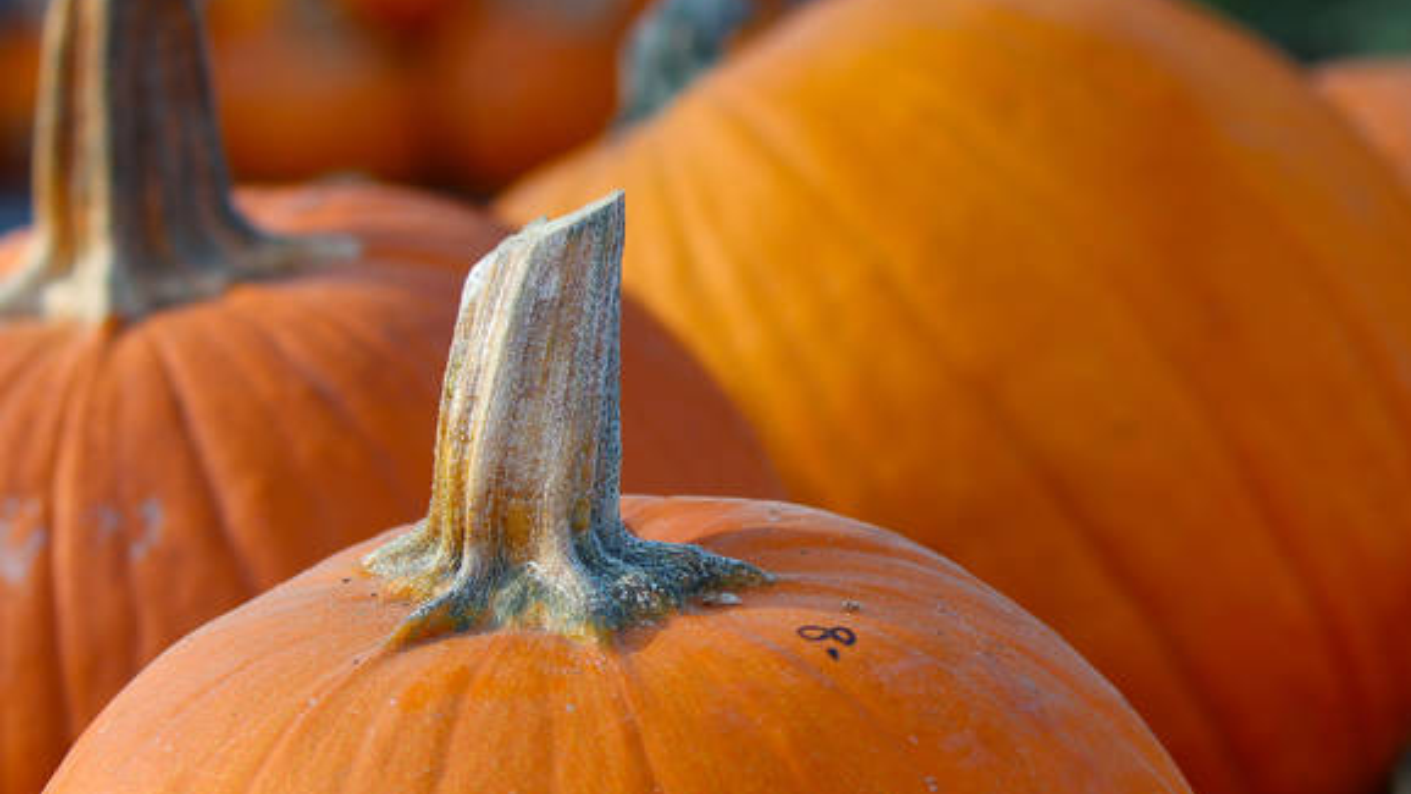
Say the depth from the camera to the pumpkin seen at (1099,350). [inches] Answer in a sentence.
The estimated depth of the pumpkin seen at (1099,350) from the camera is 37.0 in.
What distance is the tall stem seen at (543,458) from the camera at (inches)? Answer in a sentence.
Measured from the camera, the tall stem seen at (543,458) is 26.2 in away.
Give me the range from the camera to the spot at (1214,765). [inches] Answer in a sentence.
The camera is separated from the spot at (1214,765) by 37.3 in.
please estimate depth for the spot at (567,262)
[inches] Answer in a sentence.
The estimated depth of the spot at (567,262) from the camera is 26.3 in.
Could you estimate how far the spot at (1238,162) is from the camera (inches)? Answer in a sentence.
The z-distance from the camera to the spot at (1238,162) is 38.2 in.
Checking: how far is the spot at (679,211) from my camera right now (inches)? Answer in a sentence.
The distance between the lens and the spot at (679,211) is 38.5 in.
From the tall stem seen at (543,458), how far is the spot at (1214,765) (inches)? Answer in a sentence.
The distance from the tall stem seen at (543,458) to the spot at (1214,765) is 13.4 in.
